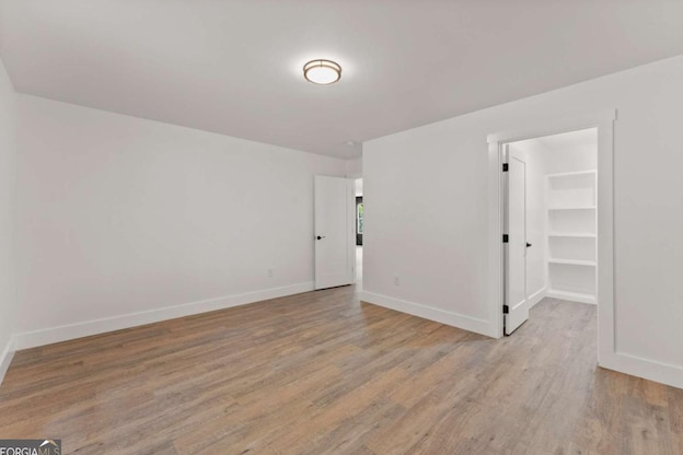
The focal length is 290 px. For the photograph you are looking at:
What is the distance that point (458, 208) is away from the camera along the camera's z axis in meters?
3.44

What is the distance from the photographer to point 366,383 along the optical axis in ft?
7.38

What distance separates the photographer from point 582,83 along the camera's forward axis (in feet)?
8.34

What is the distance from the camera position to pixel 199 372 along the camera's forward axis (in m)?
2.43

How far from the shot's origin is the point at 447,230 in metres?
3.54

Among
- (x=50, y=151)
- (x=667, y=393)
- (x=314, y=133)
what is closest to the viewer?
(x=667, y=393)

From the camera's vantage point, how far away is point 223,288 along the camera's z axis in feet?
14.0

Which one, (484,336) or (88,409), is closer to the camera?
(88,409)

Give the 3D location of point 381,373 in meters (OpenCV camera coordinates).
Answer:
(0.33, 1.22, 2.39)

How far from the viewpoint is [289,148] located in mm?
4997

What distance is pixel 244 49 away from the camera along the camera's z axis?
2.07 metres

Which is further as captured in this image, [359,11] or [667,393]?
[667,393]

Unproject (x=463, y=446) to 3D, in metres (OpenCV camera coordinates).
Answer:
(0.69, 1.23, 1.61)

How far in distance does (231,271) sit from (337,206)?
91.1 inches

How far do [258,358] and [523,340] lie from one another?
8.89 ft

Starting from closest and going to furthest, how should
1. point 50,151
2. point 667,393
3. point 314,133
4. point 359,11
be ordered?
1. point 359,11
2. point 667,393
3. point 50,151
4. point 314,133

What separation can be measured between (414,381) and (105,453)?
6.54ft

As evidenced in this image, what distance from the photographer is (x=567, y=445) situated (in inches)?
63.5

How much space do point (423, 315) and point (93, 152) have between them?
4347 mm

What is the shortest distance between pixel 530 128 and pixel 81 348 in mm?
4960

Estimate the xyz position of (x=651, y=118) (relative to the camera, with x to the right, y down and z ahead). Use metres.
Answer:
(2.43, -0.85, 2.27)

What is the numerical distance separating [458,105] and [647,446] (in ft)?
9.72

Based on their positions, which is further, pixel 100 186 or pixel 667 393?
pixel 100 186
